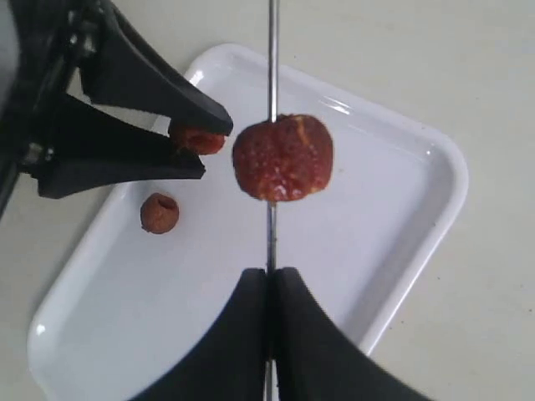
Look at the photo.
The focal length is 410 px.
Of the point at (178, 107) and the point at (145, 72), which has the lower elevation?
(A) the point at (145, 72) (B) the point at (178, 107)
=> (B) the point at (178, 107)
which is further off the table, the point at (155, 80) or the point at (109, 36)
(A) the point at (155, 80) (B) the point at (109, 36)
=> (B) the point at (109, 36)
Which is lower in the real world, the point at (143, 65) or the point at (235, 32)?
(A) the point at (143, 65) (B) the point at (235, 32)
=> (B) the point at (235, 32)
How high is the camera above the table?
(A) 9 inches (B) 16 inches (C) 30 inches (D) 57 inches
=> (A) 9 inches
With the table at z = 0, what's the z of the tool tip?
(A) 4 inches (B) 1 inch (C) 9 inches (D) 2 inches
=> (A) 4 inches
